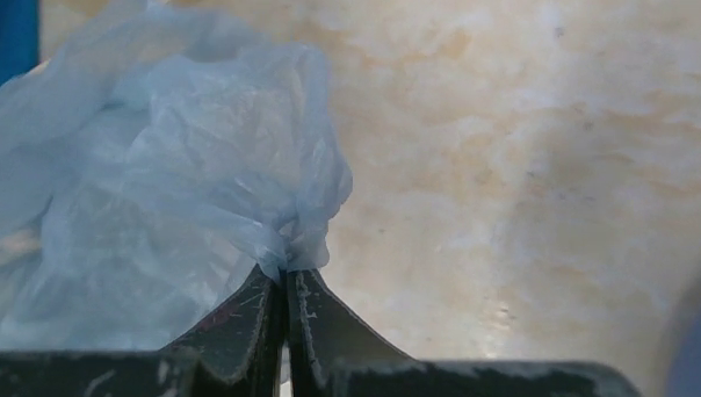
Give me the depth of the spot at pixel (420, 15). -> 0.305 metres
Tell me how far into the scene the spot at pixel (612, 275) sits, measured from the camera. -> 0.300 metres
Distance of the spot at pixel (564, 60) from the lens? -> 0.297 metres
